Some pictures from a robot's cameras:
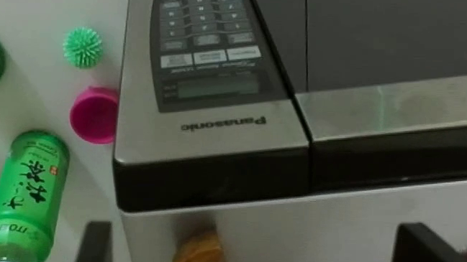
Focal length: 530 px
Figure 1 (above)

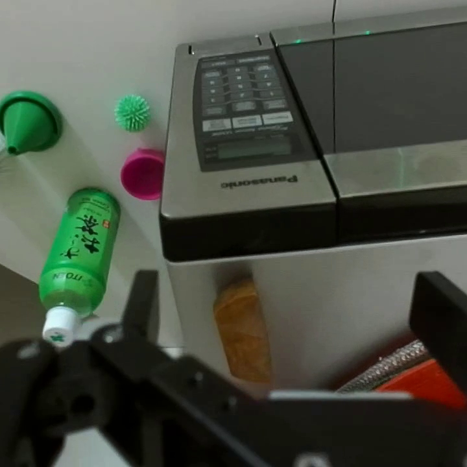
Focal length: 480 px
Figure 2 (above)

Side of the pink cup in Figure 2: left.
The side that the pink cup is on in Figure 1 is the left.
